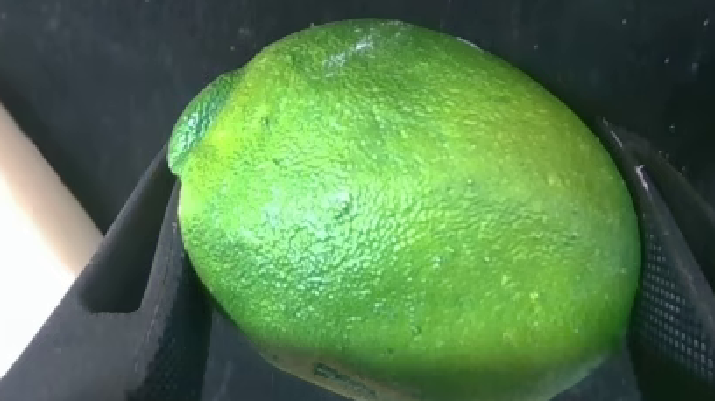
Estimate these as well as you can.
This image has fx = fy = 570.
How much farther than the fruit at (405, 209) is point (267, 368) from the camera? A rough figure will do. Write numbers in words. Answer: eight centimetres
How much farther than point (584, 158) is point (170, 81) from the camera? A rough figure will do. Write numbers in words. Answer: three centimetres
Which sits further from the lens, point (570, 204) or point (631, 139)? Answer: point (631, 139)
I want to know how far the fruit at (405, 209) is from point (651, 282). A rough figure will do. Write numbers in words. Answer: four centimetres
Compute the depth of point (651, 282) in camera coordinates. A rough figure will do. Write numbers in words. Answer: nine centimetres
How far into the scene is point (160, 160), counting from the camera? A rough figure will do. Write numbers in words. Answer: ten centimetres
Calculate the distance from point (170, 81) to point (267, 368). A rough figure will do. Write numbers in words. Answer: eight centimetres
